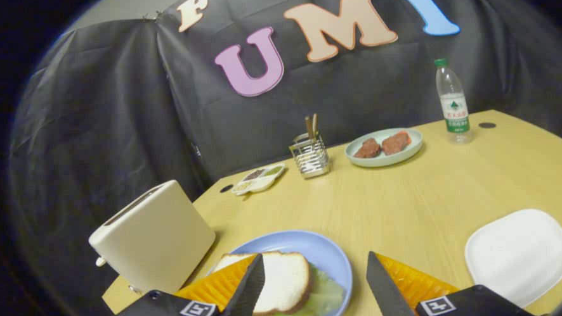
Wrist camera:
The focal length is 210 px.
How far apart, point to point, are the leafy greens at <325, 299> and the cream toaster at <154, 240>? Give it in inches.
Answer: 10.7 in
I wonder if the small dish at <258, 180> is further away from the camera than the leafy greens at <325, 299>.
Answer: Yep
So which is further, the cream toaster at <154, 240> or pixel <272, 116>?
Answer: Pixel <272, 116>
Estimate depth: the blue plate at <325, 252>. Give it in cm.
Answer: 23.3 cm
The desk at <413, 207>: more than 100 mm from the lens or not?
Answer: Yep
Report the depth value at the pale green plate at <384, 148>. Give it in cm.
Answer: 48.4 cm
